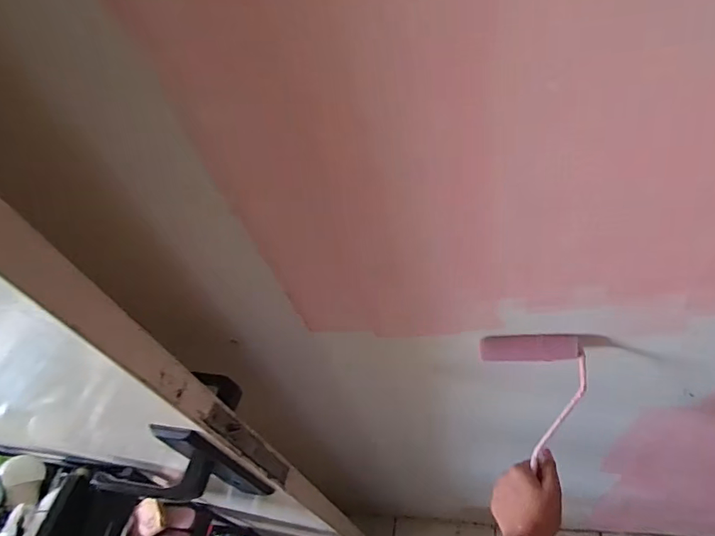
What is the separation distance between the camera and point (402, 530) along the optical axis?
1422 millimetres

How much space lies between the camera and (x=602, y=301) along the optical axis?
1.554ft

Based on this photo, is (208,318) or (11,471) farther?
(11,471)

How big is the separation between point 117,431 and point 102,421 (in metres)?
0.04

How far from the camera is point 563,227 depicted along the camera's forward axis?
0.40 m

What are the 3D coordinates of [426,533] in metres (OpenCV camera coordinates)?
(0.216, 0.834, 1.417)

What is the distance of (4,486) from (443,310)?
0.72 m

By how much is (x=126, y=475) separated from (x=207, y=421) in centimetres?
37.8

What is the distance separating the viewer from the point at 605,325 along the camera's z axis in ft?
1.67

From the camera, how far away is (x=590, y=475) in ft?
4.17

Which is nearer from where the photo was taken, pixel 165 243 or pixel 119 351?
pixel 119 351

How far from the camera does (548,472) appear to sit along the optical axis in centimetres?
52.7

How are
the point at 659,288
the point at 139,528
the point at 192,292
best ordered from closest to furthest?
the point at 659,288, the point at 192,292, the point at 139,528

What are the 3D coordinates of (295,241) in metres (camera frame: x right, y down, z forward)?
(-0.060, -0.024, 0.519)

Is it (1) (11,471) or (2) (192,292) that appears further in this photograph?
(1) (11,471)

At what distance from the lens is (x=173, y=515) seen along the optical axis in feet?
3.19

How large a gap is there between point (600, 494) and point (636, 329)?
103.1 centimetres

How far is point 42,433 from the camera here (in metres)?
0.82

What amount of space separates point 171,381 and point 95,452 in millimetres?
477

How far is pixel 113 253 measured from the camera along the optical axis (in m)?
0.55

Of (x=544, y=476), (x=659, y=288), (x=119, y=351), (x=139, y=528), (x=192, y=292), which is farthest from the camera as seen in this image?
(x=139, y=528)

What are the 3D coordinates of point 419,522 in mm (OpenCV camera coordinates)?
(198, 805, 1431)

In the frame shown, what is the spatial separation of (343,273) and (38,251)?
276mm
